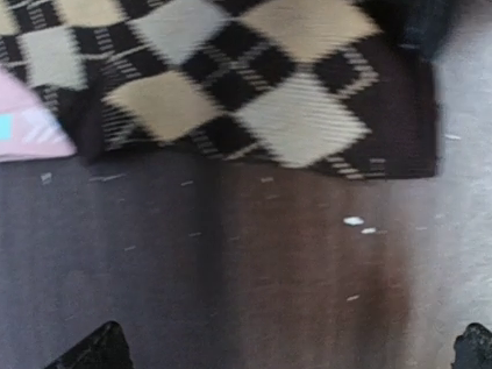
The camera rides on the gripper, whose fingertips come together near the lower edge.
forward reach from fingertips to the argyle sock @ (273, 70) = 9.2 centimetres
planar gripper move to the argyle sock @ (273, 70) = 0.8 centimetres to the left; 5.1 centimetres up
